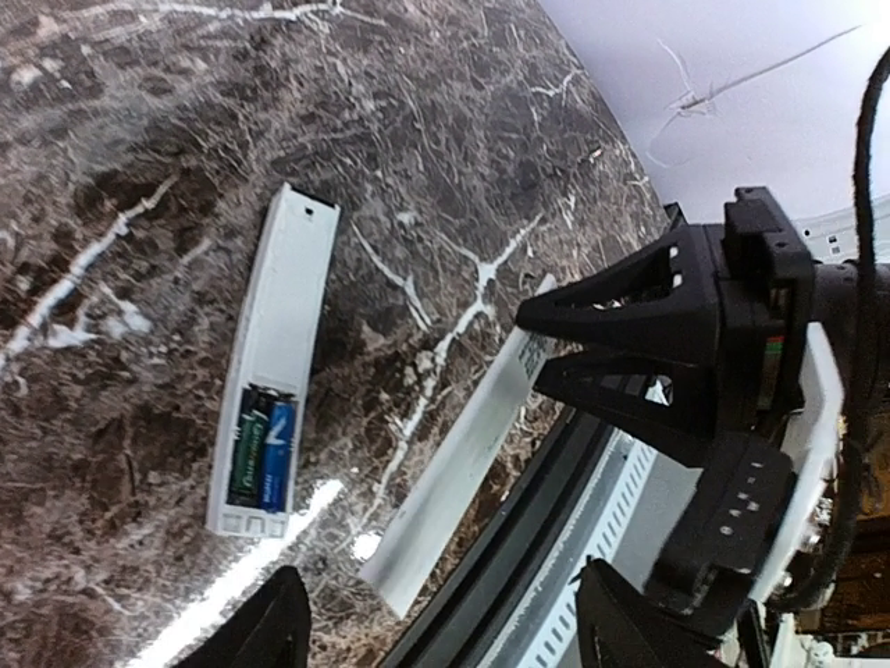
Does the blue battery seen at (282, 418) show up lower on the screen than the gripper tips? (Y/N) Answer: N.
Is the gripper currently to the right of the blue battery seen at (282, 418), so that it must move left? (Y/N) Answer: Y.
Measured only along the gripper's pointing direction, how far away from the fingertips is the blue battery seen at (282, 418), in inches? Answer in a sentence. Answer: The axial distance from the jaws to the blue battery seen at (282, 418) is 3.4 inches.
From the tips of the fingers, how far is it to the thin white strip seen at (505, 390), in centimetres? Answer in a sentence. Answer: Distance from the claw tips to the thin white strip seen at (505, 390) is estimated at 8.7 centimetres.
